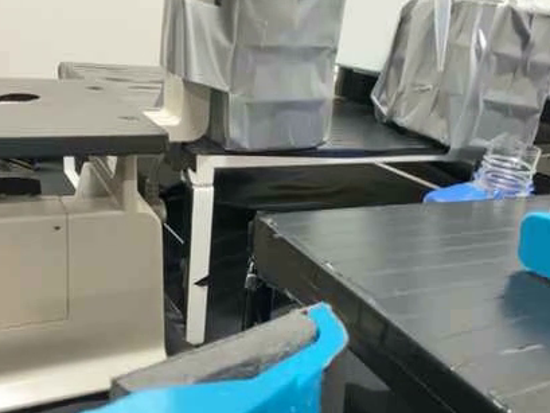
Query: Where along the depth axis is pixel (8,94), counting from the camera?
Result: 39.2 centimetres from the camera.
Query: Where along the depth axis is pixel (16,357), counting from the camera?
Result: 36.7 centimetres from the camera.
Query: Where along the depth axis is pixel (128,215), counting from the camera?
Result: 37.3 centimetres from the camera.
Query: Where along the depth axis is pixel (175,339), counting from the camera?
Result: 45.2 centimetres from the camera.
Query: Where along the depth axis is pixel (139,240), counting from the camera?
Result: 38.1 centimetres from the camera.
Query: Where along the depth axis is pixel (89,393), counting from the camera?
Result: 38.5 centimetres from the camera.
